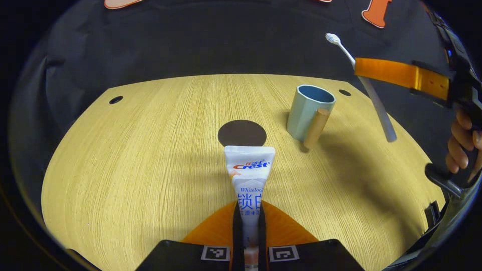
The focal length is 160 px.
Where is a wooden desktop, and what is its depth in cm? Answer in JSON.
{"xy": [138, 161], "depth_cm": 22.5}
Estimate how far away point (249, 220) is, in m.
0.106
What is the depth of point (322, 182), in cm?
22.8
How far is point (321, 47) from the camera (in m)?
0.498
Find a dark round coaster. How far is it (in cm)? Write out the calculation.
Pixel: (242, 132)
Edge pixels: (218, 133), (265, 132)
Size in pixels = sqrt((265 - 218)^2 + (133 - 132)^2) = 47 px
True size ≈ 9.1 cm
Depth = focal length * true size / size in pixels = 160 * 9.1 / 47 = 31.0 cm
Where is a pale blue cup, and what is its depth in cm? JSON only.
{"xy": [308, 108], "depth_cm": 24.4}
